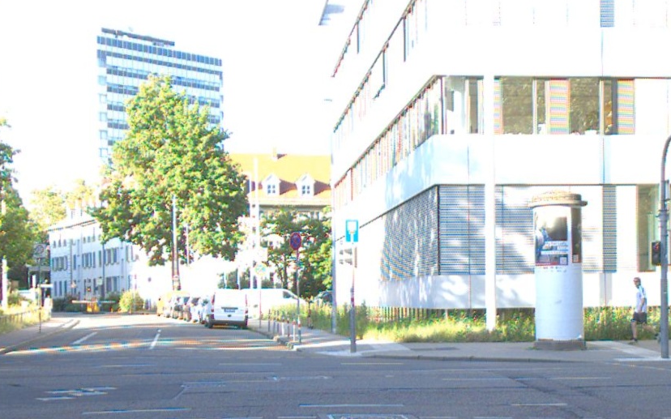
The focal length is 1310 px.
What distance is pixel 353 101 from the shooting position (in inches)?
3145

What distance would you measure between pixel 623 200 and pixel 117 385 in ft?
92.2

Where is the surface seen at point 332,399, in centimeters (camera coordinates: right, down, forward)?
(-4, 265, 1907)

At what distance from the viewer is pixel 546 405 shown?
1837cm

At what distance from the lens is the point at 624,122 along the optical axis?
157 feet

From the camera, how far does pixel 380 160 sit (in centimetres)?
6710

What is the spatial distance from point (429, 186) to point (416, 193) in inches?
145

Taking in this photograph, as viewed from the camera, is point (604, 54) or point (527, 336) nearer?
point (527, 336)

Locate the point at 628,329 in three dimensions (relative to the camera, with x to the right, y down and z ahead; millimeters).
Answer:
(9103, 3534, 40170)

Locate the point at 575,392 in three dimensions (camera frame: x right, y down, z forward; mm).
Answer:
(3764, 2729, 20208)

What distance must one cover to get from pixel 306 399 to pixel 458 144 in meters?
28.9

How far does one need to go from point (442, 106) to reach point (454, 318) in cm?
905

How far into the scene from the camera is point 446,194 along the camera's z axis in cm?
4717

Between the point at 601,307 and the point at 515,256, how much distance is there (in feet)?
20.1

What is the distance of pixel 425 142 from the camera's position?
1996 inches

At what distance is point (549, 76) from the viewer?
47.6 meters

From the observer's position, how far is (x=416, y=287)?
52404mm

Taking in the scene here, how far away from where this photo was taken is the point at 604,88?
4803 centimetres

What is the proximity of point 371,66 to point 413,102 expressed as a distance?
15.2 metres
